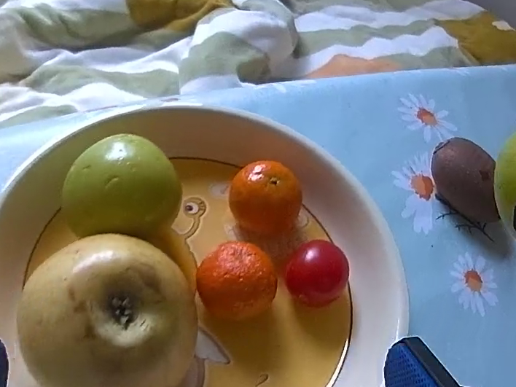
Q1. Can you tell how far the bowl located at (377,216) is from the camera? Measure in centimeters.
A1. 21.4 cm

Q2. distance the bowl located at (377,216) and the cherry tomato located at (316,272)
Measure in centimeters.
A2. 4.6 cm

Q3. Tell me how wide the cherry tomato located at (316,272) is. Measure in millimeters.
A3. 32 mm

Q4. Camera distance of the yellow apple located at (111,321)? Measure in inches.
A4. 5.8 in

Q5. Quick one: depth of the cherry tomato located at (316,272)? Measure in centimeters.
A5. 20.0 cm

